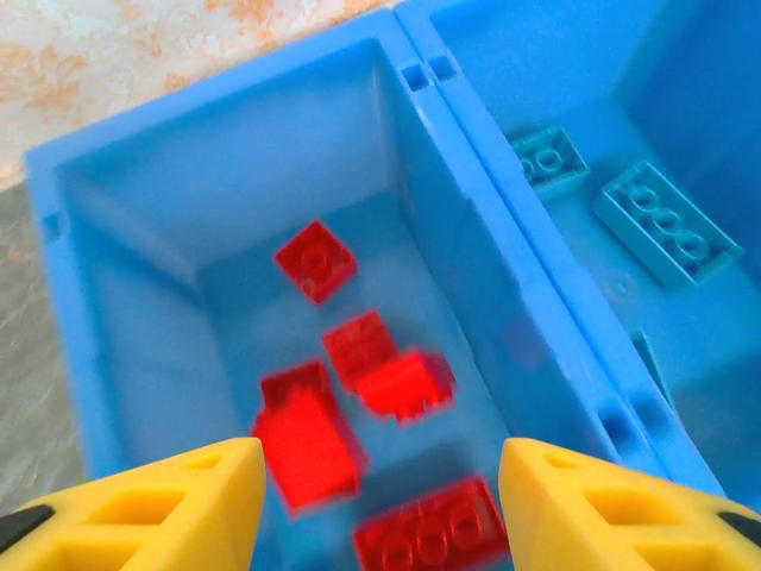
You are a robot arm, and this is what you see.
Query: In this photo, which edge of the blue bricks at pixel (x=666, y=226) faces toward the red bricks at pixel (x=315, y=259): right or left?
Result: left
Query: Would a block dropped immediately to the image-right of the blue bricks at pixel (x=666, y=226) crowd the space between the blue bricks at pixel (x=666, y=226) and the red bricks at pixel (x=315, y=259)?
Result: no
